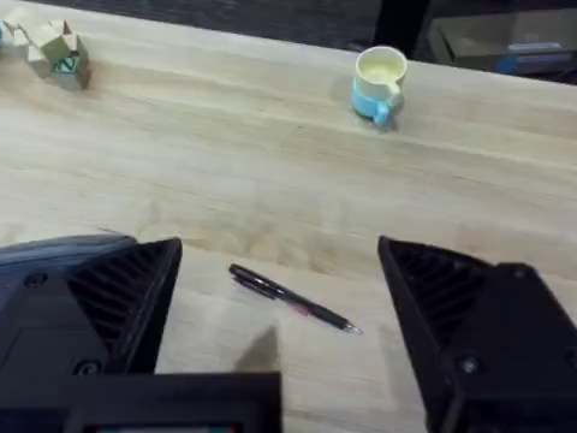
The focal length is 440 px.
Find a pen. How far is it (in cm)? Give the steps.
Pixel: (247, 277)
Endpoints: (228, 269), (362, 332)
Span in pixels = √((362 - 228)² + (332 - 269)²) = 148 px
Real span ≈ 14.5 cm
Distance from the camera = focal length × real span / span in pixels = 440 × 14.5 / 148 = 43.1 cm
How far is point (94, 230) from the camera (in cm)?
47.3
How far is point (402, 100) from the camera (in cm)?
55.2
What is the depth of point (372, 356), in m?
0.415
